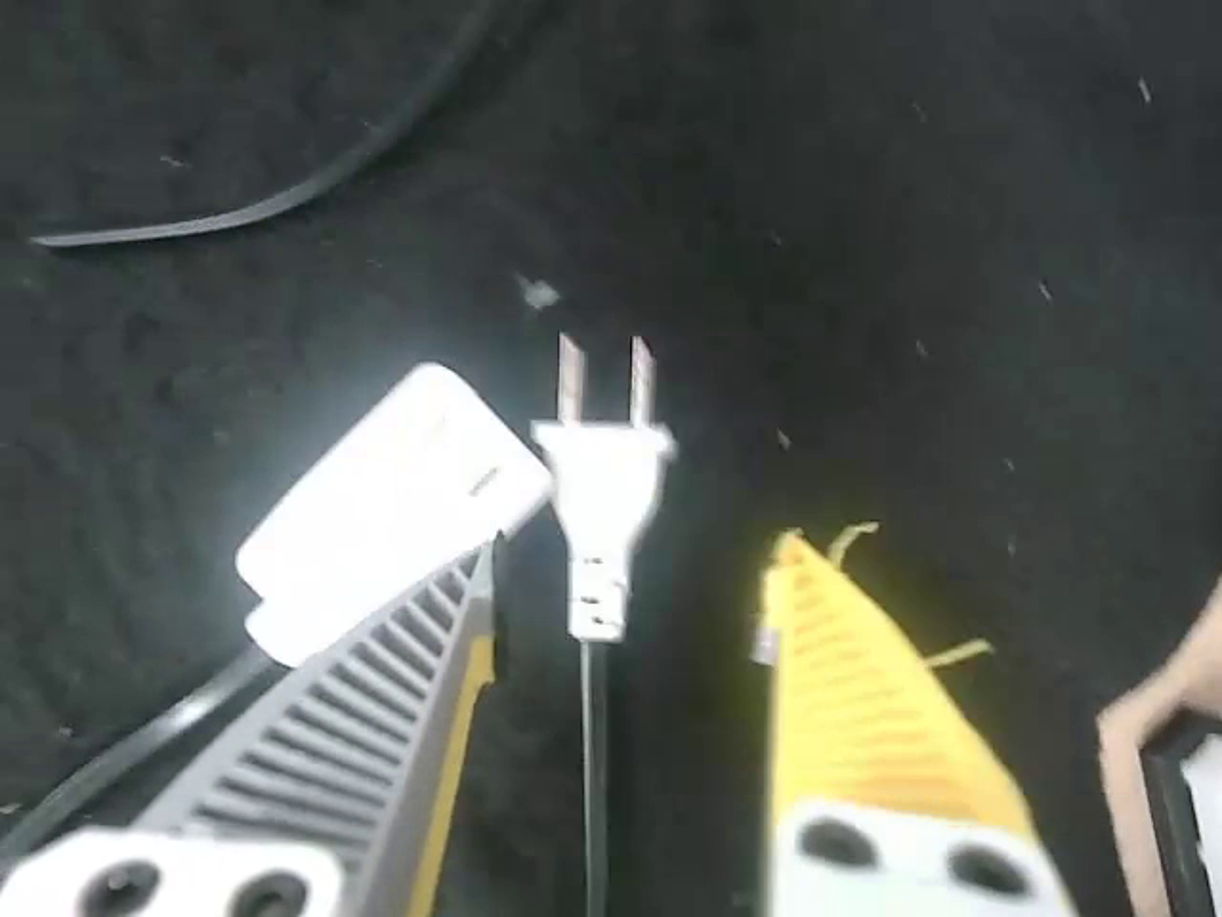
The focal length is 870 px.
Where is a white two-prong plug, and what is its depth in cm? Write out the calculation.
Position in the image: (604, 463)
Edges: (554, 495), (663, 475)
Size in pixels = √((663 − 554)² + (495 − 475)²) = 111 px
Physical size ≈ 2.2 cm
Distance from the camera = focal length × physical size ÷ size in pixels = 870 × 2.2 ÷ 111 = 17.2 cm
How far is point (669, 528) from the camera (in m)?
0.175
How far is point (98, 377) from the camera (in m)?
0.175
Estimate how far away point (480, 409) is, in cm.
17.6
